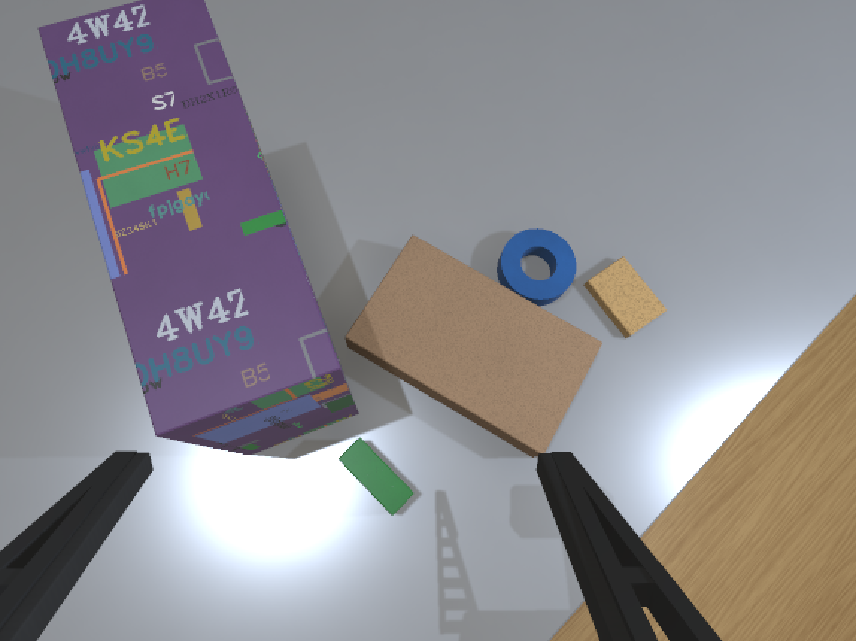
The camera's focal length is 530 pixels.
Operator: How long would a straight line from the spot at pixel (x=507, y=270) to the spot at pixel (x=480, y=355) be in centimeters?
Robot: ~9 centimetres
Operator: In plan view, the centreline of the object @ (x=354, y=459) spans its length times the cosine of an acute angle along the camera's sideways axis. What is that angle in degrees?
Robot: ~45 degrees
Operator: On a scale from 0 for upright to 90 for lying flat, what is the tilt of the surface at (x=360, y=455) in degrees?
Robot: ~90 degrees
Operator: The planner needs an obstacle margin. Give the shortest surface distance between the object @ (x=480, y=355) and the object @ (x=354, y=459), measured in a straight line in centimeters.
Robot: ~6 centimetres
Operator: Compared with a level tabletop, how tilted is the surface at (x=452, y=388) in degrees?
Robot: ~1 degree
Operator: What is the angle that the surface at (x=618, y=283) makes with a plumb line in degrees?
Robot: ~90 degrees
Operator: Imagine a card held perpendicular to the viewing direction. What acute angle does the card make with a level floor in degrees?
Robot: ~18 degrees
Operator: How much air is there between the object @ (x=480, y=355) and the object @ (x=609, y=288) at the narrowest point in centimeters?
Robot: ~4 centimetres
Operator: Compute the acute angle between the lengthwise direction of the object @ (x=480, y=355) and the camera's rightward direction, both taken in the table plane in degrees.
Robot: ~30 degrees
